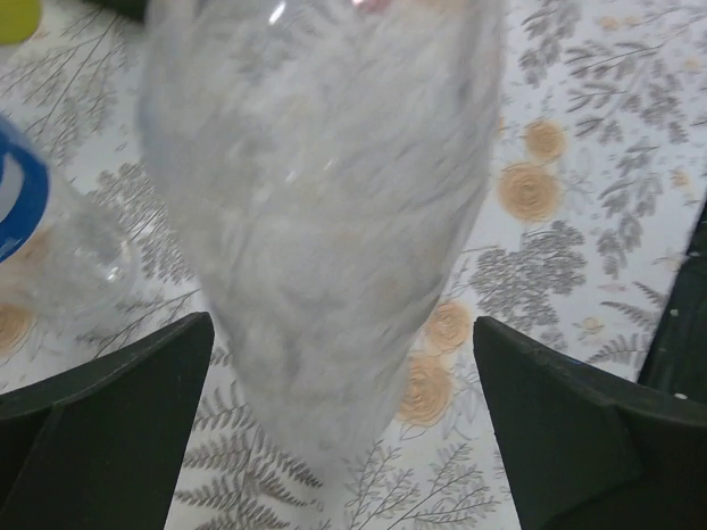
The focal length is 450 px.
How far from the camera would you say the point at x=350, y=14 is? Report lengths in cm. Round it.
31 cm
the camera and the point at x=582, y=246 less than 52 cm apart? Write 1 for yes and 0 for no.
1
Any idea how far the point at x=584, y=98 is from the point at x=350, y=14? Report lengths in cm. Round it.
17 cm
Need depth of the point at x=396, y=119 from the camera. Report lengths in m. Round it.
0.29 m
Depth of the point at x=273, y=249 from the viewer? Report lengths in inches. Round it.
10 in
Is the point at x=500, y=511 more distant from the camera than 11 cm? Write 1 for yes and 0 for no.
1
